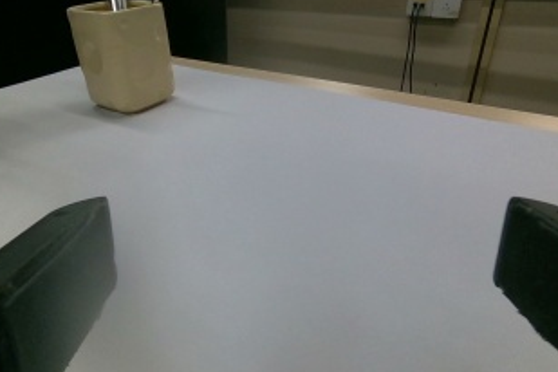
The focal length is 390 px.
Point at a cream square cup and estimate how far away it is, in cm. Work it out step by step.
Position in the image: (118, 37)
Opposite edges: (115, 12), (131, 110)
Span in the image = sqrt((131 - 115)**2 + (110 - 12)**2) = 99 px
Actual span ~ 10.0 cm
Depth = focal length * actual span / span in the image = 390 * 10.0 / 99 = 39.4 cm
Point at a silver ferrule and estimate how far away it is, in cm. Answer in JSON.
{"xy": [118, 2], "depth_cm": 42.0}
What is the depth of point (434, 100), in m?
0.50
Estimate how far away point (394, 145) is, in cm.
35.2
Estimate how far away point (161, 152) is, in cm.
35.8
